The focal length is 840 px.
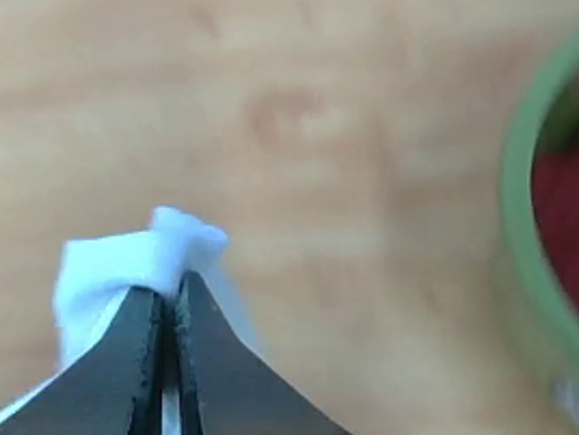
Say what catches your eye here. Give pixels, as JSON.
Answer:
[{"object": "white t-shirt", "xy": [109, 273]}]

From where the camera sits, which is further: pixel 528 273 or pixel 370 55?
pixel 370 55

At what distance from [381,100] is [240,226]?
102 mm

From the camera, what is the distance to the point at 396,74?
462mm

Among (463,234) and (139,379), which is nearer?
(139,379)

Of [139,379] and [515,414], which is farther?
[515,414]

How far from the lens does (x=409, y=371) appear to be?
421mm

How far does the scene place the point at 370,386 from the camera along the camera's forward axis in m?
0.420

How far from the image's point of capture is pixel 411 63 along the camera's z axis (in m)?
0.463

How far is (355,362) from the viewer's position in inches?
16.65

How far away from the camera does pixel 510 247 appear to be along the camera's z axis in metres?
0.267

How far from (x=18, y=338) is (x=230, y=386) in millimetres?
369

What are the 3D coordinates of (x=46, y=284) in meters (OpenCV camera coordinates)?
(-0.131, 0.036, 0.439)

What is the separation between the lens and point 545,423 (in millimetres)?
412

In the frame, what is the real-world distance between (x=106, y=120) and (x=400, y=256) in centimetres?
17.7

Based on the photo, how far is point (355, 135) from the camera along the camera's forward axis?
1.489 ft

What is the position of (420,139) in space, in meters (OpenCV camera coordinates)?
(0.067, -0.041, 0.451)

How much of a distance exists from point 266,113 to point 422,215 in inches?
3.89
